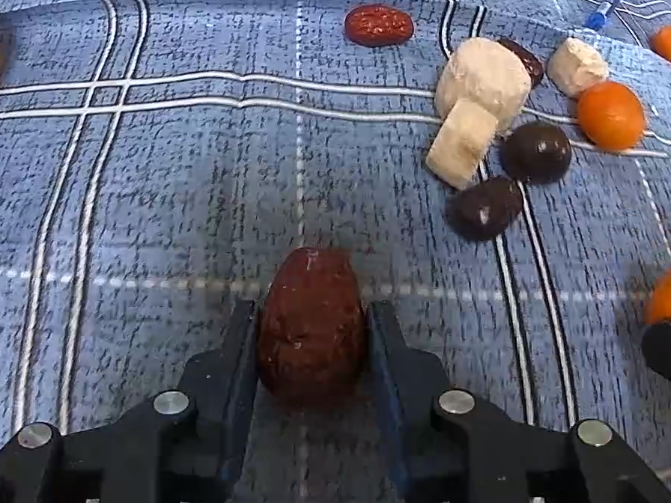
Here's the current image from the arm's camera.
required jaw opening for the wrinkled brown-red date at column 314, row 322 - 2.5 cm
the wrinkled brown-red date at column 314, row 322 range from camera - 10.4 cm
